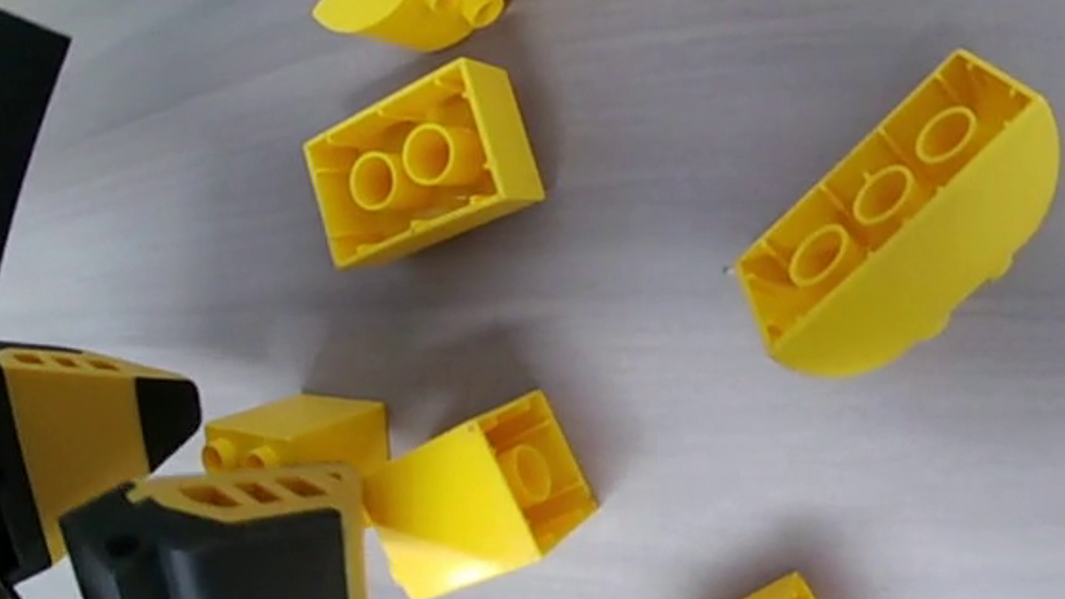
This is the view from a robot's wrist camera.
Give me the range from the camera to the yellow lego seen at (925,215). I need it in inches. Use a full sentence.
The yellow lego seen at (925,215) has a depth from the camera of 4.5 inches.
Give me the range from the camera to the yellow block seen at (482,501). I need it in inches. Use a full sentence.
The yellow block seen at (482,501) has a depth from the camera of 6.4 inches.
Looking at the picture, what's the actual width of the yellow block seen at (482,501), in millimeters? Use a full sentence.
In reality, the yellow block seen at (482,501) is 31 millimeters wide.
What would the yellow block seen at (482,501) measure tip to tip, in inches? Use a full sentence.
Measured end to end, the yellow block seen at (482,501) is approximately 1.9 inches.
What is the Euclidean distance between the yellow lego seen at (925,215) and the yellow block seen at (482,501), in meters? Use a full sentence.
From the yellow lego seen at (925,215) to the yellow block seen at (482,501) it is 0.102 meters.
